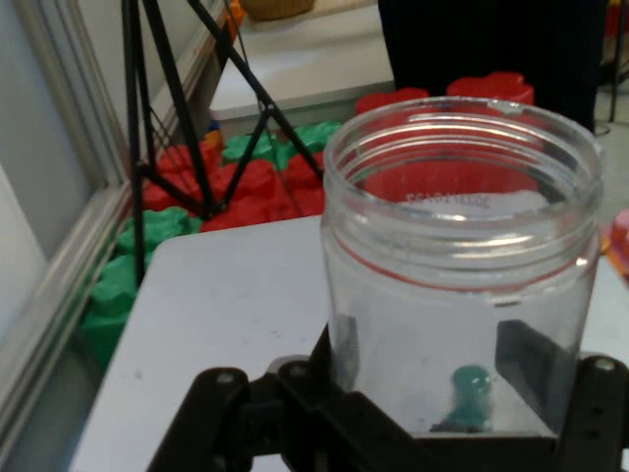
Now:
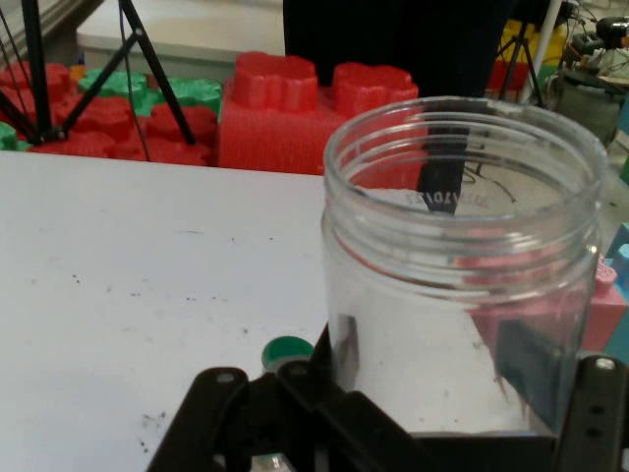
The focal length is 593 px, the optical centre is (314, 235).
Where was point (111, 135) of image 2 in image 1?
[261, 196]
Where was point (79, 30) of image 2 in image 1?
[211, 108]
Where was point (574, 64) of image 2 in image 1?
out of view
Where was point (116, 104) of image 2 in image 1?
[259, 166]
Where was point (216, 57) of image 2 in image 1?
[331, 98]
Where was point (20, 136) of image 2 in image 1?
[191, 214]
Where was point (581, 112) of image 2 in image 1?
out of view
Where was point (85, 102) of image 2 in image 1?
[240, 172]
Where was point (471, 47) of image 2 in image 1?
[576, 35]
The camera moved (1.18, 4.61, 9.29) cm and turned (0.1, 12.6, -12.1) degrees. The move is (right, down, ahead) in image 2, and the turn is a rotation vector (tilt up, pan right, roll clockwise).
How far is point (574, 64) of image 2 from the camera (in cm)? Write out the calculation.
In image 1: out of view, so can't triangulate
Depth ≈ 267.2 cm
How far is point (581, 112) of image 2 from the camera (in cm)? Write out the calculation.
In image 1: out of view, so can't triangulate
Depth ≈ 248.2 cm
